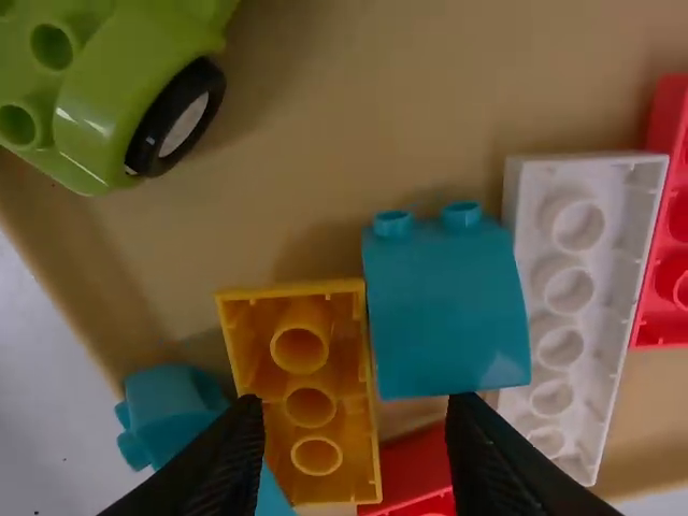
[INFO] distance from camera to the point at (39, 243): 100 mm
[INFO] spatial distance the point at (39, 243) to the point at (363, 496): 104 mm
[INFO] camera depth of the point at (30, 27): 71 mm
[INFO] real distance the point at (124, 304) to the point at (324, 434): 65 mm
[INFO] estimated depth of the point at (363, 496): 111 mm
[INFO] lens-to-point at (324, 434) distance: 106 mm
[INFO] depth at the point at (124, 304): 114 mm
